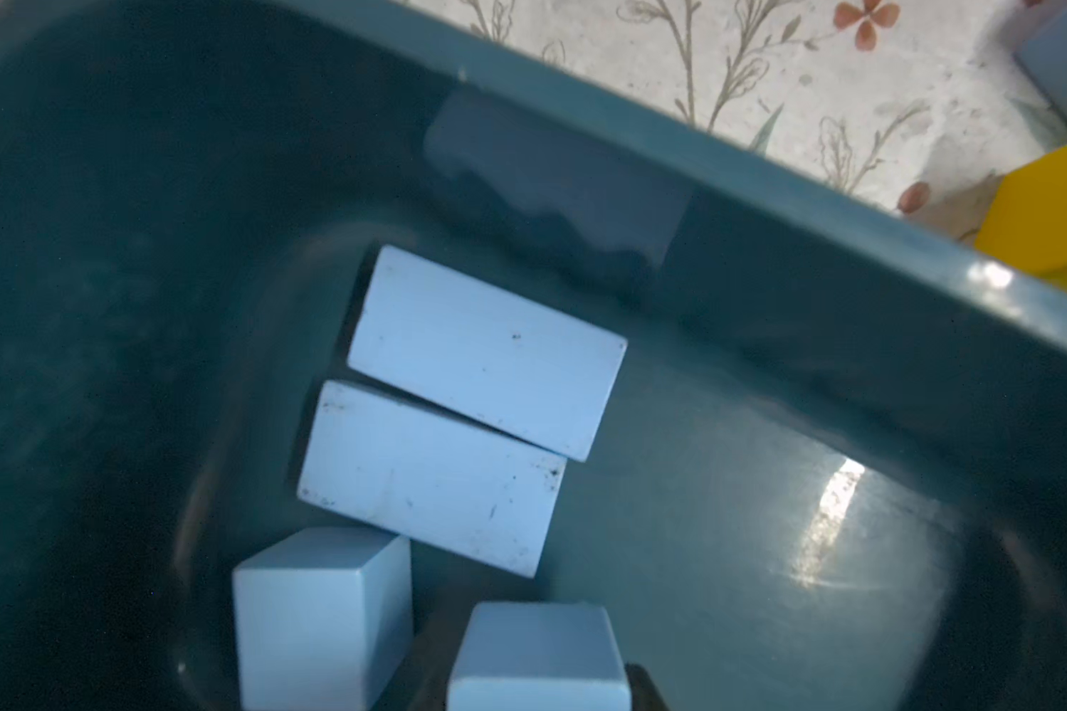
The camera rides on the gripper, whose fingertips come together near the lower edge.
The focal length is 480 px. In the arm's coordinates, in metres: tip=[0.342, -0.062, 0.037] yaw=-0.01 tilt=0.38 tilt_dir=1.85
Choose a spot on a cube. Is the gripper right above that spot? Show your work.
Cube: pixel (538, 698)
Where the gripper would land: (551, 687)
Error right in the image ≈ 0.001 m
Error up in the image ≈ 0.012 m, ignoring height (the point only appears below the landing spot because of the viewpoint)
Image right, in the arm's axes = (cos(yaw), sin(yaw)) = (cos(-0.01), sin(-0.01)) = (1.000, -0.010)
Image up, in the arm's axes = (-sin(yaw), cos(yaw)) = (0.010, 1.000)
Move = error right * image right + error up * image up = 0.001 * (1.000, -0.010) + 0.012 * (0.010, 1.000) = (0.001, 0.012) m
New position = tip + move = (0.342, -0.062) + (0.001, 0.012) = (0.343, -0.050) m
Length of the move = sqrt(0.001^2 + 0.012^2) = 0.012 m
Lined up (within 0.02 m)? 0.012 < 0.02, so yes
